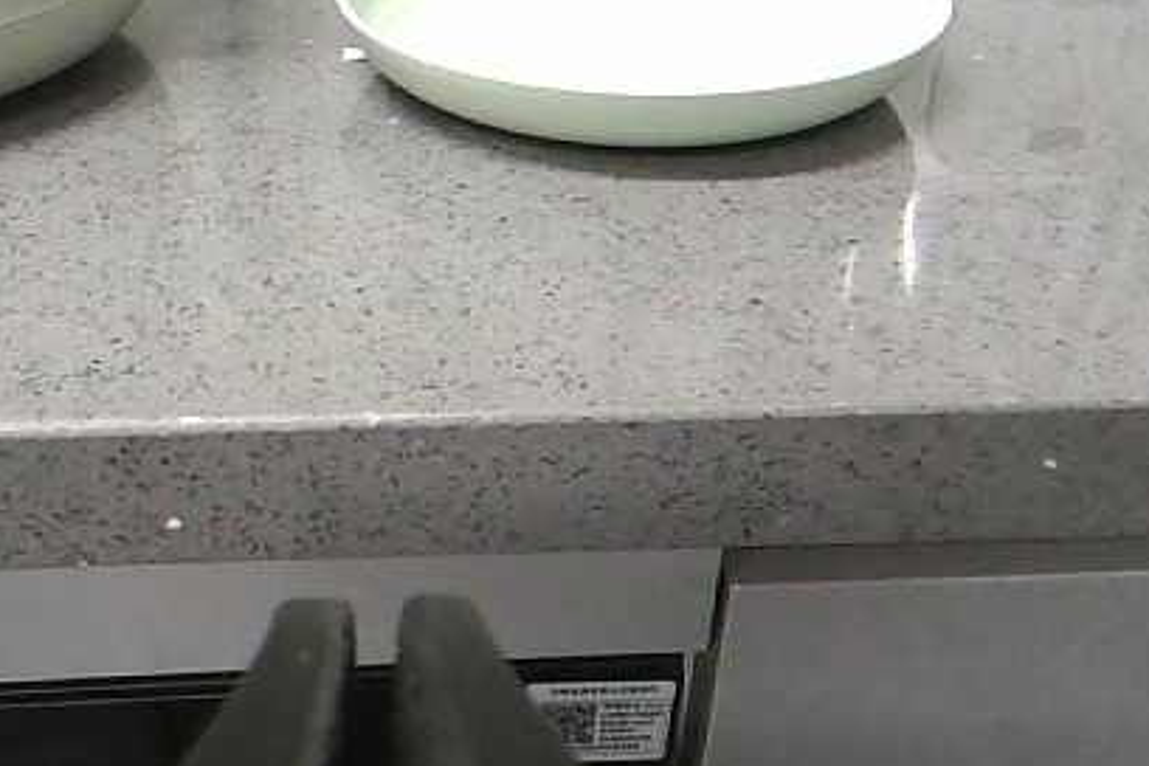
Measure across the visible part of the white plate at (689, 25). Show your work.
Real size ≈ 18.4 cm
Edge pixels: (356, 25), (947, 25)
Size in the image = 947 - 356 = 591 px
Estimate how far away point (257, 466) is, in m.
0.308
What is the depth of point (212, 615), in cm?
34.6
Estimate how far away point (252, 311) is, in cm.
34.3
